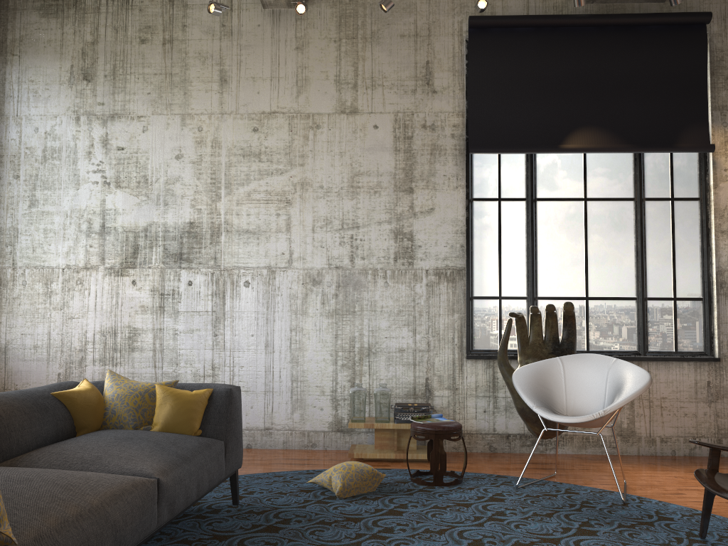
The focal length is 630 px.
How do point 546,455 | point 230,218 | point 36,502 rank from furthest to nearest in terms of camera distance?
1. point 230,218
2. point 546,455
3. point 36,502

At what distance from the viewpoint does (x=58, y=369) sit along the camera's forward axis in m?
6.61

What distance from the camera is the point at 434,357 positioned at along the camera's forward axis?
6.44 m

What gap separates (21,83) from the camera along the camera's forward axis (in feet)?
22.5

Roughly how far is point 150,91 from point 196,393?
13.6 feet

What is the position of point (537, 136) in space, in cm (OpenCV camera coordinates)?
(180, -163, 652)

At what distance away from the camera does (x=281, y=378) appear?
6499 millimetres

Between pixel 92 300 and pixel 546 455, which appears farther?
pixel 92 300

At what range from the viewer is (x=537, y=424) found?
5.81 m

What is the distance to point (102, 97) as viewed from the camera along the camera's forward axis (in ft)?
22.3

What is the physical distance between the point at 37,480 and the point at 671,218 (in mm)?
6213

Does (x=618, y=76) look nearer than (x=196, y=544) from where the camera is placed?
No

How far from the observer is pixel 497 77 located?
6.59 metres

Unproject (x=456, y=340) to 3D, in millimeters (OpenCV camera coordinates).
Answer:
(948, 486, 6439)

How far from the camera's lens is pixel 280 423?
255 inches

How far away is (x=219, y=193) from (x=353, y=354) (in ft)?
7.25

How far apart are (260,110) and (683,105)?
14.4ft

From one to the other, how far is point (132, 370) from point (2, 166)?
264 centimetres

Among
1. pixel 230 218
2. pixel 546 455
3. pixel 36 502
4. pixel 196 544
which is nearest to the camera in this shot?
pixel 36 502

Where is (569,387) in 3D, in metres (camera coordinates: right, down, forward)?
(1.70, 0.78, 5.22)

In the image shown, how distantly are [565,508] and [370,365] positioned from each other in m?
2.65

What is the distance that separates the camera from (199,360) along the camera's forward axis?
6550 mm
